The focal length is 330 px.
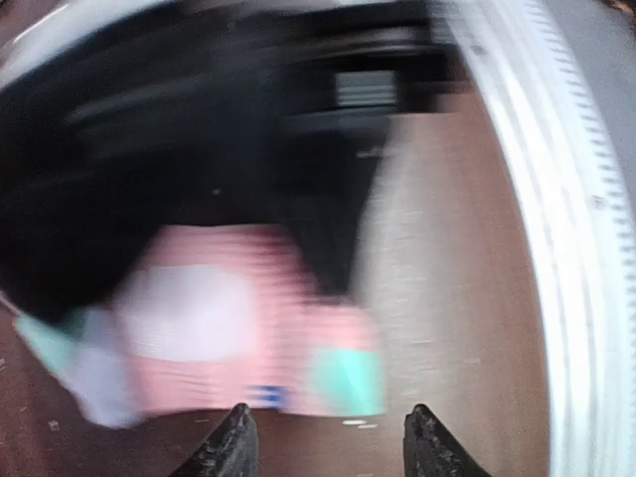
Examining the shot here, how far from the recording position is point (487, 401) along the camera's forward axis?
16.0 cm

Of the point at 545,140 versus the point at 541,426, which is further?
the point at 545,140

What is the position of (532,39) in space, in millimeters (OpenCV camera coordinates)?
(173, -176, 207)

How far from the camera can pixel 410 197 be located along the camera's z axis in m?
0.17

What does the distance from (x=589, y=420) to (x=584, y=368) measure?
45 millimetres

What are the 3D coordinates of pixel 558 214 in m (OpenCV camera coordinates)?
(0.154, -0.023, 0.184)

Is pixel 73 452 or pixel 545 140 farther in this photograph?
pixel 545 140

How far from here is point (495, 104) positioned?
7.44 inches

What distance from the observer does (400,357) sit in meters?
0.16

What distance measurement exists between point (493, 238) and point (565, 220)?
68 mm

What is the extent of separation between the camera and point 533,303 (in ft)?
0.57

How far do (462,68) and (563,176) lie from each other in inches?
4.03

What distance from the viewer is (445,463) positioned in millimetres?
61

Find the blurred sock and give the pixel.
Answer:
(248, 328)

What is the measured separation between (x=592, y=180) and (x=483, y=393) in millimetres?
176

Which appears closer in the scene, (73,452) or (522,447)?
(73,452)

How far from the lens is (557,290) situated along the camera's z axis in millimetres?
176

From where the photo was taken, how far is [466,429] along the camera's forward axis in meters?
0.16
